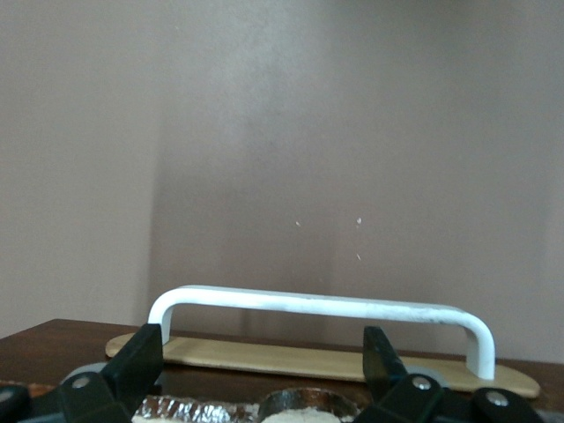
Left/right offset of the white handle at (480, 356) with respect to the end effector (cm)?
right 11
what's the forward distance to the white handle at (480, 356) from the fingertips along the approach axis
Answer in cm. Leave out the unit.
1
